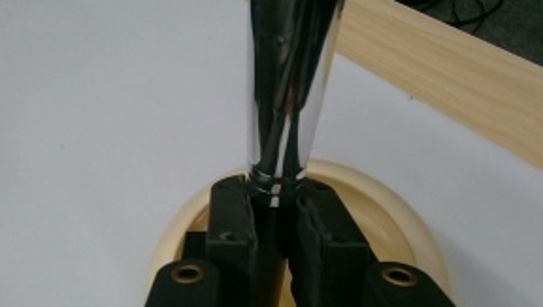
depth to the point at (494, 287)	0.215 m
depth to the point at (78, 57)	0.349 m
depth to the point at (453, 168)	0.258 m
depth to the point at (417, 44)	0.349 m
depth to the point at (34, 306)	0.226 m
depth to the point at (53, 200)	0.267 m
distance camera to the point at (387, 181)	0.256 m
